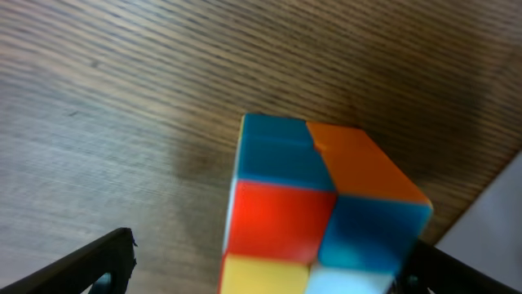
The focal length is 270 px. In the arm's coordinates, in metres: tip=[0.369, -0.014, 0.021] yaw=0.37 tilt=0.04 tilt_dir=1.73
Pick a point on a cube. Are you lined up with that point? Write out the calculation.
Cube: at (317, 205)
Going straight down, the gripper lands at: (258, 241)
Error right in the image ≈ 0.014 m
Error up in the image ≈ 0.031 m
Image right, in the arm's axes = (cos(yaw), sin(yaw)) = (cos(0.37), sin(0.37)) = (0.932, 0.362)
Image up, in the arm's axes = (-sin(yaw), cos(yaw)) = (-0.362, 0.932)
Move = error right × image right + error up × image up = 0.014 × (0.932, 0.362) + 0.031 × (-0.362, 0.932) = (0.002, 0.034) m
Goal = tip + move = (0.369, -0.014) + (0.002, 0.034) = (0.371, 0.020) m
Distance to move = √(0.002² + 0.034²) = 0.034 m
Lined up (within 0.02 m)? 0.034 ≥ 0.02, so no
